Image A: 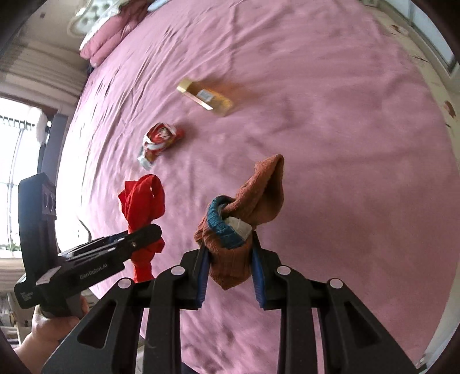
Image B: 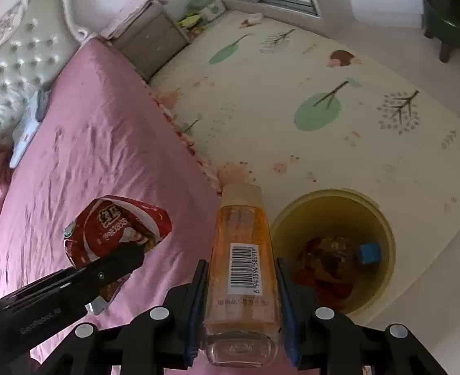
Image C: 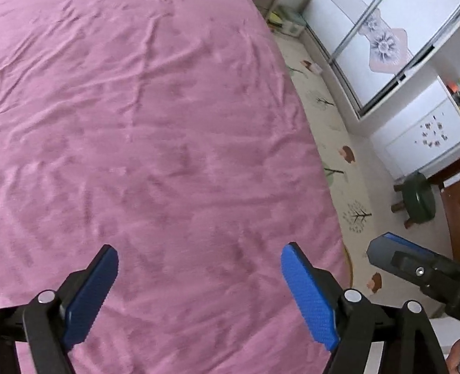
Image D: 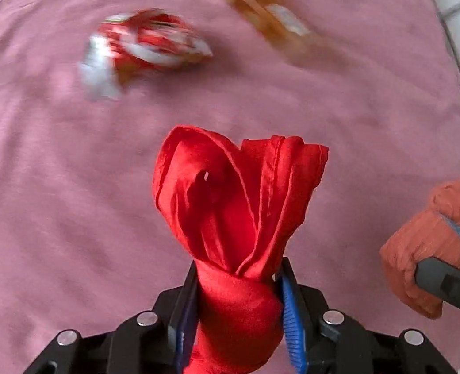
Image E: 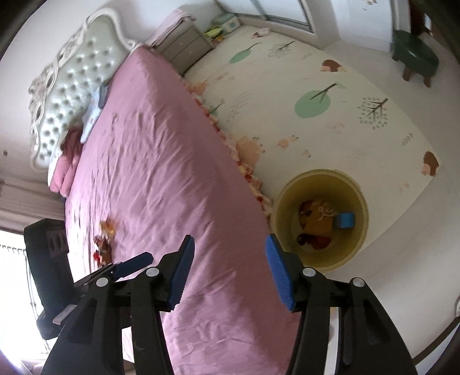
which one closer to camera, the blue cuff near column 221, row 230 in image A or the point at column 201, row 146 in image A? blue cuff near column 221, row 230 in image A
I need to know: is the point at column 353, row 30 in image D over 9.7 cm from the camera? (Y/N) Y
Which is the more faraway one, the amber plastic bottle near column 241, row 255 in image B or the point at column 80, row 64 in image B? point at column 80, row 64 in image B
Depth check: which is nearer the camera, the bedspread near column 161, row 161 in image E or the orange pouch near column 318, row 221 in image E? bedspread
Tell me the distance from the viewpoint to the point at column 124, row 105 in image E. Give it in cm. 69.6
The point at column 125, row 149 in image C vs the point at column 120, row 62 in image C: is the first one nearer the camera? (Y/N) Y
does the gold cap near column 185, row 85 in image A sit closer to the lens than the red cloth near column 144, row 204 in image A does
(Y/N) N
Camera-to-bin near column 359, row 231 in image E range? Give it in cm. 38.7
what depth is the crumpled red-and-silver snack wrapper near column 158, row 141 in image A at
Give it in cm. 27.2
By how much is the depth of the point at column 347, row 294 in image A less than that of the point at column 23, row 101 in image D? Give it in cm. 10.0
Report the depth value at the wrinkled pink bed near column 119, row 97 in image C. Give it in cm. 36.4
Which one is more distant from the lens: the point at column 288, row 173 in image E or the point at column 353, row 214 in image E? point at column 288, row 173 in image E
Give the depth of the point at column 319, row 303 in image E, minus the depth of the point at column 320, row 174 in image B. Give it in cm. -76.2
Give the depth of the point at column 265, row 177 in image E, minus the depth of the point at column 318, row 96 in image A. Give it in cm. 62.9
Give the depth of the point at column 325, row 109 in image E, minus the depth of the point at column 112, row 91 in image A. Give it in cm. 20.3
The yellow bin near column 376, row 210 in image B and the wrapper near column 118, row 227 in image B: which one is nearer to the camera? wrapper
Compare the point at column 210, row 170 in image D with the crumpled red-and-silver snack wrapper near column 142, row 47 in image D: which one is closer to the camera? point at column 210, row 170 in image D
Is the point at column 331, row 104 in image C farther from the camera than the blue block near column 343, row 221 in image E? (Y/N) Y
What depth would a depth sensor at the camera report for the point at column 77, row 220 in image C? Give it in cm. 27.3
